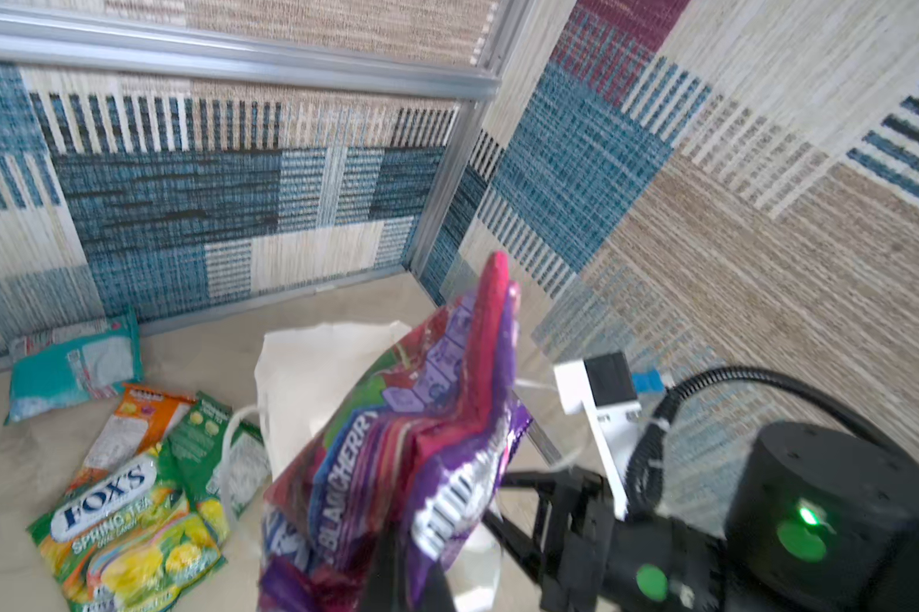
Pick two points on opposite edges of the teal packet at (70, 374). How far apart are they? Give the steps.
Physical size ~ 10.5 cm
Opposite edges: (58, 327), (78, 403)
Apparent size = sqrt((78 - 58)**2 + (403 - 327)**2) = 79 px
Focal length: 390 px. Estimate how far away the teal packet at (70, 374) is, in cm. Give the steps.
Depth = focal length * physical size / apparent size = 390 * 10.5 / 79 = 51.8 cm
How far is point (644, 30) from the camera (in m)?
0.46
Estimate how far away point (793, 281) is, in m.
0.41
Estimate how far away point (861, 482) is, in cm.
17.6
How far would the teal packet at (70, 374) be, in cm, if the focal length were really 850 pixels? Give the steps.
Depth = focal length * physical size / apparent size = 850 * 10.5 / 79 = 113.0 cm
